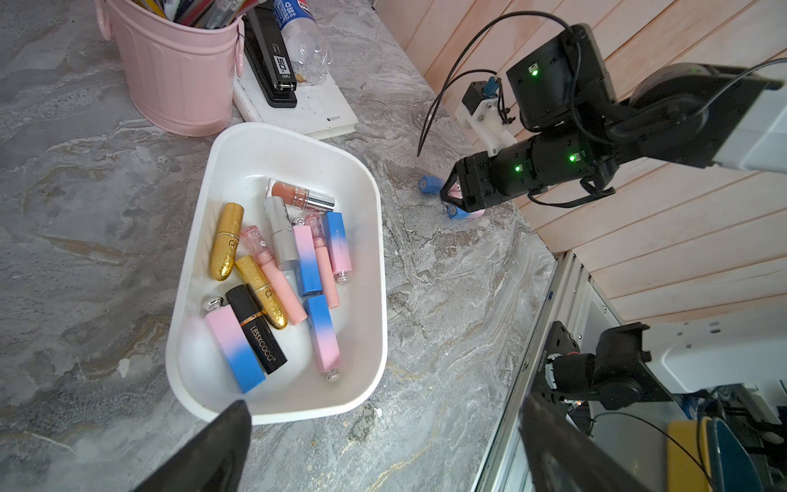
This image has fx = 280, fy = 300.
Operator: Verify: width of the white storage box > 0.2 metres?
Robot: no
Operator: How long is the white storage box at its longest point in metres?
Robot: 0.244 metres
